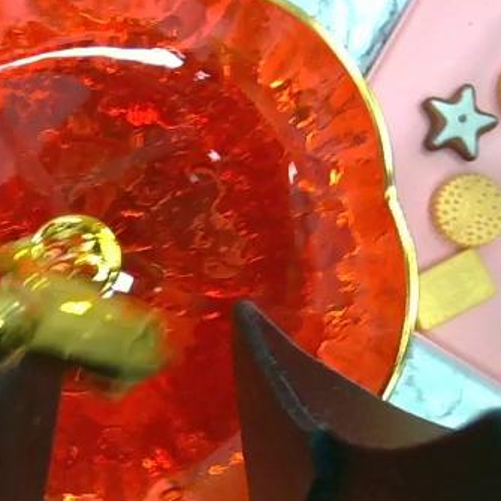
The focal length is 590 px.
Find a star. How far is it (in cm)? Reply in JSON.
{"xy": [456, 121], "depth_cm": 37.6}
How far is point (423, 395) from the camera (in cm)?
38.3
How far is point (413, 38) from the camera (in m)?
0.384
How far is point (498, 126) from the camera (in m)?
0.386
